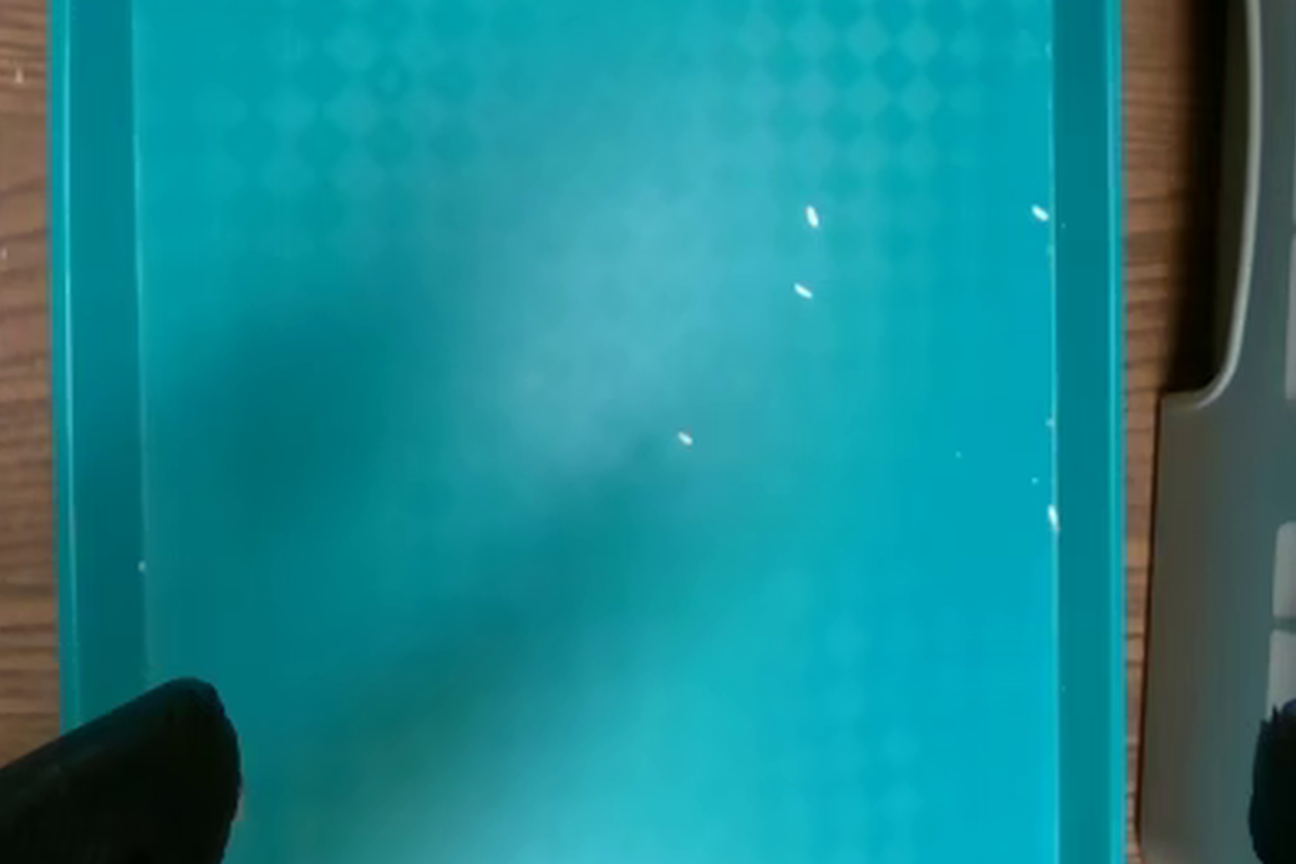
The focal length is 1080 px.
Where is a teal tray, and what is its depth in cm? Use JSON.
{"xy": [588, 113], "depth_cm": 31.1}
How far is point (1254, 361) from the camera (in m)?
0.326
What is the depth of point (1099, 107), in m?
0.340
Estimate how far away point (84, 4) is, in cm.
27.0
